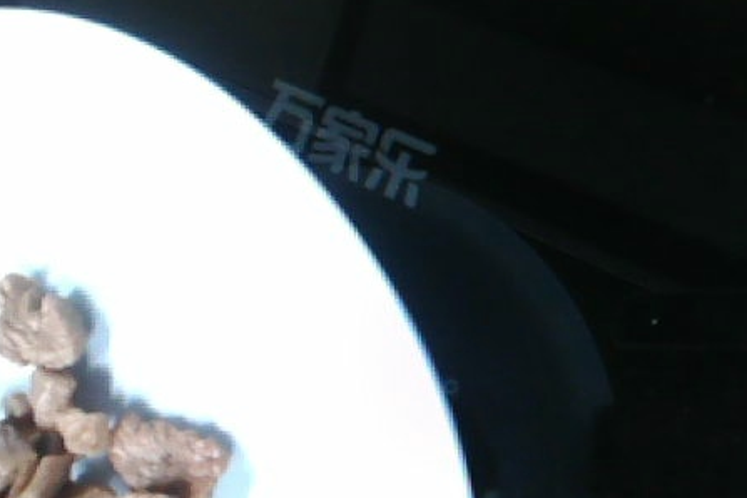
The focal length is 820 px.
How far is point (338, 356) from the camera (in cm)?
12.3
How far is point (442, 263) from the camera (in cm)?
18.4
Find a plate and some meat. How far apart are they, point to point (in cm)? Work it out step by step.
Plate: at (97, 169), depth ≈ 14.0 cm
Meat: at (159, 455), depth ≈ 14.2 cm
Difference across the image ≈ 4.9 cm
Depth difference = 14.2 - 14.0 = 0.2 cm
Distance = sqrt(difference across the image^2 + depth difference^2) = sqrt(4.9^2 + 0.2^2) = 4.9 cm
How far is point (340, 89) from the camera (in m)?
0.189
